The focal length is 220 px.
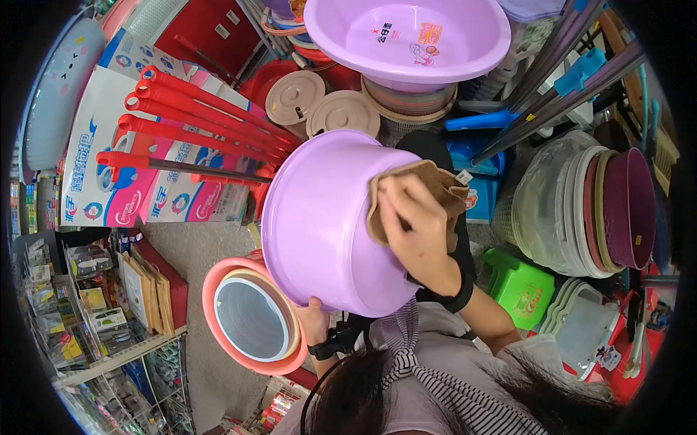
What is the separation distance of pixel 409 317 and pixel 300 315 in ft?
0.628

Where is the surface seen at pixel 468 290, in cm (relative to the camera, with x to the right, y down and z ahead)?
(15.1, 9.3, 23.4)

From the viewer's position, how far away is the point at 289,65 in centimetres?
80.2

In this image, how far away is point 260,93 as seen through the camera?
865 mm

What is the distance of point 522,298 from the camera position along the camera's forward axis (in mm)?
500

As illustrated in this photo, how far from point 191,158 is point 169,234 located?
34.80 inches

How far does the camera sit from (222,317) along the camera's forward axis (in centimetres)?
52.0

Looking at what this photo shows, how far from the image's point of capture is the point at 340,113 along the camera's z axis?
59.7 cm

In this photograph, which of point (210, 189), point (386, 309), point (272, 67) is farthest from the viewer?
point (272, 67)

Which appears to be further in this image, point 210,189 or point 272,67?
point 272,67

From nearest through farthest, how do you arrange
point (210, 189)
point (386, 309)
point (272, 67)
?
1. point (386, 309)
2. point (210, 189)
3. point (272, 67)

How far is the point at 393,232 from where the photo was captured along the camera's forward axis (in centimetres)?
23.0

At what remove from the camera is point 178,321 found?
1.014 meters

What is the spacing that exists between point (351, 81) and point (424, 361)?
0.940 metres

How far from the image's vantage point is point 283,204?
0.290 metres

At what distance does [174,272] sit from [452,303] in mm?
1458

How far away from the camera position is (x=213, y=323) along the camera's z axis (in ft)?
1.673

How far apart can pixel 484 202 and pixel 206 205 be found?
3.338 feet

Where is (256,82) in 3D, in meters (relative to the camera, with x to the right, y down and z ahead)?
(-0.419, -0.611, 0.836)

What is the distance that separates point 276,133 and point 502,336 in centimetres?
67.1

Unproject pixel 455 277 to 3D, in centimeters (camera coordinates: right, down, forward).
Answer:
(12.9, 7.5, 23.5)
